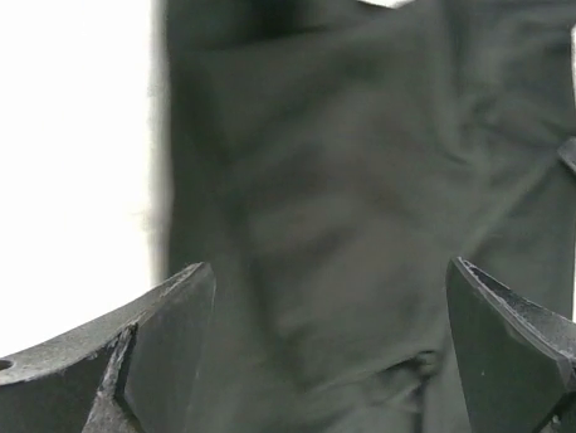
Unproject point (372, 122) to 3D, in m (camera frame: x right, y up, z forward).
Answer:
(0.038, 0.042, 0.219)

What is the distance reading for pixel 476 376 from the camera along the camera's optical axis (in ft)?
0.38

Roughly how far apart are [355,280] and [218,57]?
112mm

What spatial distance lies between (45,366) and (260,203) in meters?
0.14

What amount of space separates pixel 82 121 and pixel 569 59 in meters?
0.25

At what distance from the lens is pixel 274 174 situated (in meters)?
0.21

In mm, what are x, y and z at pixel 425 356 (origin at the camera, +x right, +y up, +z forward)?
(68, -69, 238)

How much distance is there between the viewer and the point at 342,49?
8.24 inches

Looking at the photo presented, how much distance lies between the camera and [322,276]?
219mm

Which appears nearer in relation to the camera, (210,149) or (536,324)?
(536,324)

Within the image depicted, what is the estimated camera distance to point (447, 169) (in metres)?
0.23

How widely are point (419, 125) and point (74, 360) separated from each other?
0.19 m

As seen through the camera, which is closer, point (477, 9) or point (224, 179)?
point (224, 179)

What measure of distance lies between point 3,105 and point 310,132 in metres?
0.11

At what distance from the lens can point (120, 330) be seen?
0.10 metres

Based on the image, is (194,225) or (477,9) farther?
(477,9)

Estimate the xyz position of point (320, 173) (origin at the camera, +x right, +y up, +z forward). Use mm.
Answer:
(14, 19, 213)

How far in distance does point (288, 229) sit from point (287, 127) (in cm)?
4.3

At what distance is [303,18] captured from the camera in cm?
20.3

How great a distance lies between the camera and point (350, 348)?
8.89 inches

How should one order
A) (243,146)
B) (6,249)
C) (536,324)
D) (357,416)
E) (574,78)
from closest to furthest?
(536,324)
(6,249)
(243,146)
(357,416)
(574,78)

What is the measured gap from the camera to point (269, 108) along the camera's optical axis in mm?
204

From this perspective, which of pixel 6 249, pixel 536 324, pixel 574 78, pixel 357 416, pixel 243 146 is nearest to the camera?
pixel 536 324
